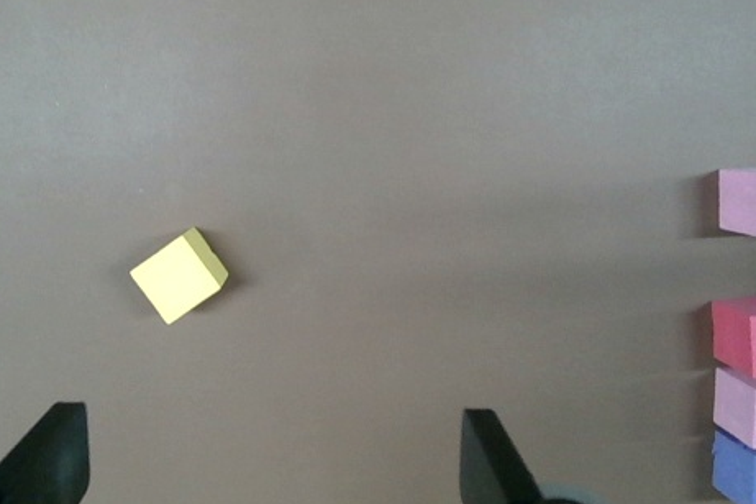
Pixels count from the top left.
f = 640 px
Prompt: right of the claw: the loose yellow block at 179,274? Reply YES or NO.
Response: NO

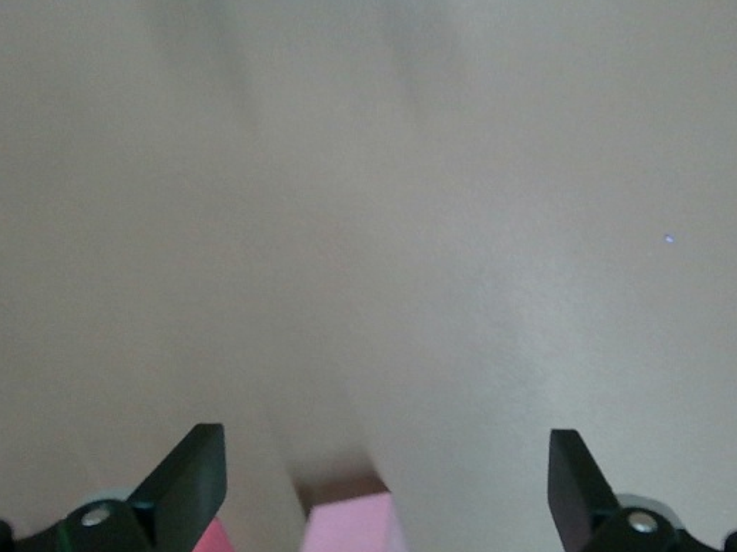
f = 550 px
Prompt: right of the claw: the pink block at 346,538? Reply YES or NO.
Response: NO

